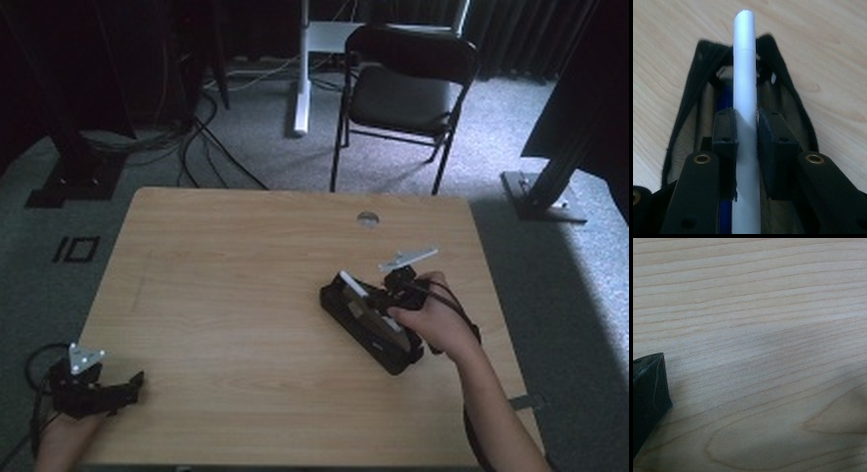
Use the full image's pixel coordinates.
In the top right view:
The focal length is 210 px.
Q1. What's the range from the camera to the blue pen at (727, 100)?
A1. 21.1 cm

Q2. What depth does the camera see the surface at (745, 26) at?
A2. 11.9 cm

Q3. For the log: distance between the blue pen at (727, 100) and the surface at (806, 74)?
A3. 8.8 cm

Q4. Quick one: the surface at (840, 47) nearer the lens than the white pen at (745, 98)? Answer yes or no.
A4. no

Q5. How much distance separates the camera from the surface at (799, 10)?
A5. 26.1 cm

